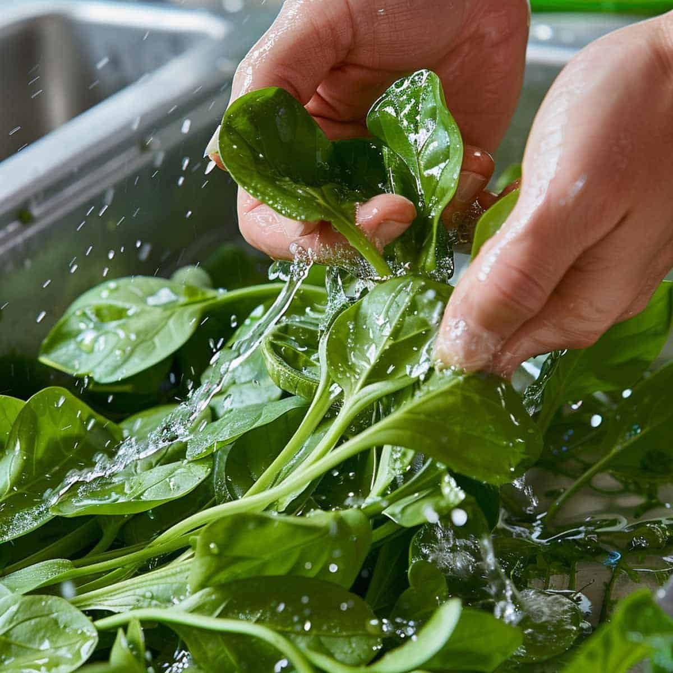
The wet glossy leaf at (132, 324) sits fifty-eight centimetres from the camera.
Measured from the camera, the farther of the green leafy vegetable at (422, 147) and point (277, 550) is the green leafy vegetable at (422, 147).
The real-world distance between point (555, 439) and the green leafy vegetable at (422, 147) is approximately sixteen centimetres.
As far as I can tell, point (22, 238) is sixty centimetres from the camera.
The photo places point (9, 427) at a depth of forty-nine centimetres.
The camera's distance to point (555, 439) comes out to fifty-six centimetres.
